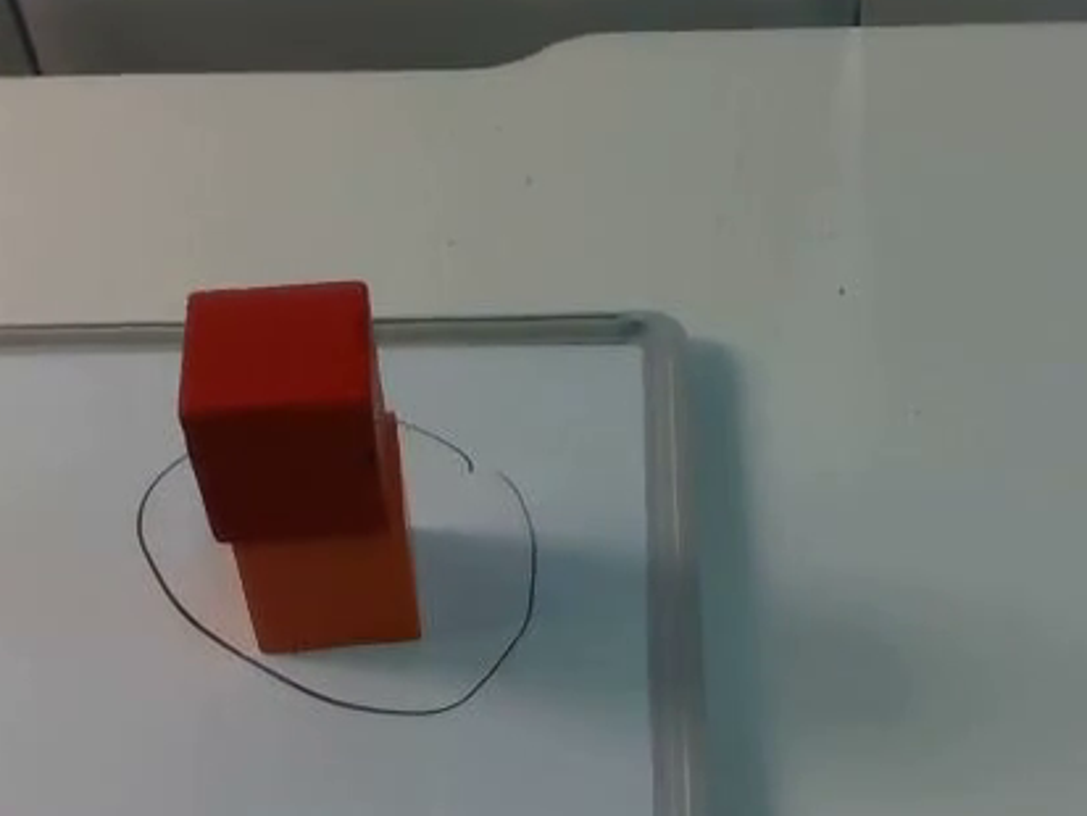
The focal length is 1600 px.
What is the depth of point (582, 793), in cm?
45.1
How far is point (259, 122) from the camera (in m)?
0.695
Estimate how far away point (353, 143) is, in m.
0.682
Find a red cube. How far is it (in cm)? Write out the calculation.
Location: (277, 359)
Edges: (273, 287), (289, 539)
Size in pixels = √((289 − 273)² + (539 − 287)²) = 253 px
Physical size ≈ 6.8 cm
Depth = focal length × physical size / size in pixels = 1600 × 6.8 / 253 = 43.0 cm
